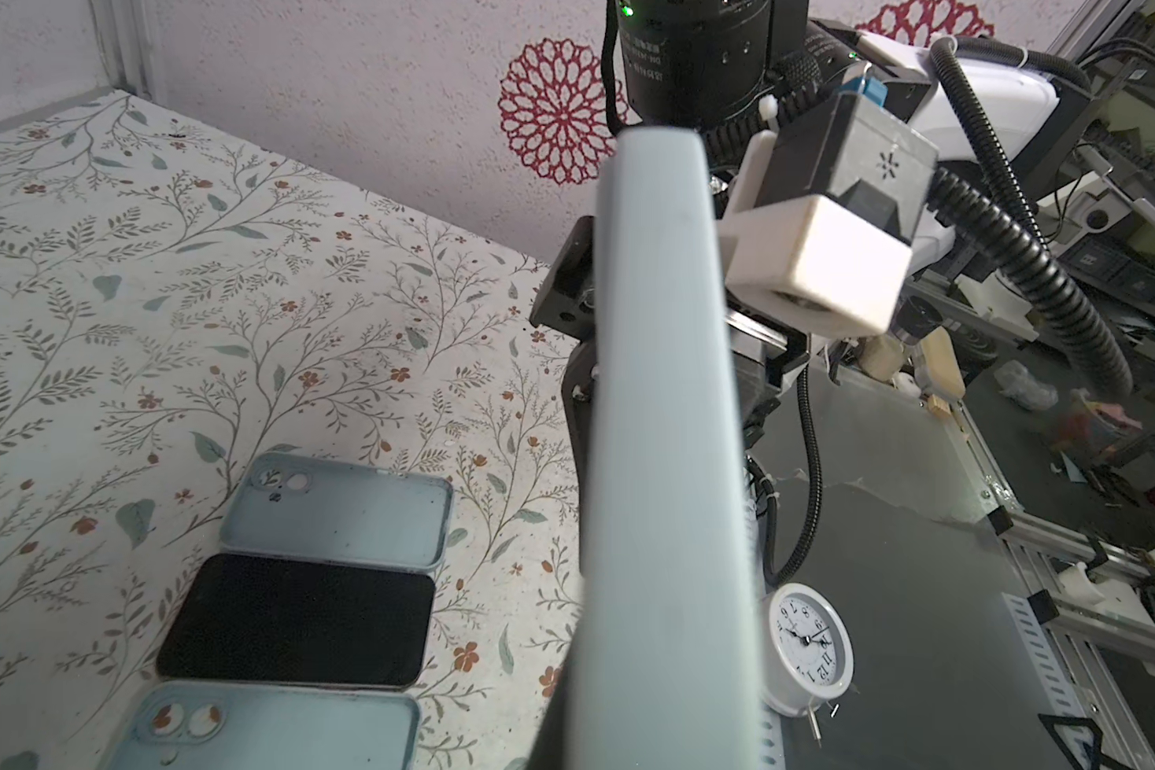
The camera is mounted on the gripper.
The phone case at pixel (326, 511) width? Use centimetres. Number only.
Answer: 7.3
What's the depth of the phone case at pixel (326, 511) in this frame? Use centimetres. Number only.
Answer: 40.2
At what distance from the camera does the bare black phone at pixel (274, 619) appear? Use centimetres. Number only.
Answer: 33.9
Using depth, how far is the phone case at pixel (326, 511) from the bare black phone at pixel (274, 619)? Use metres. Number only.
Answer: 0.078
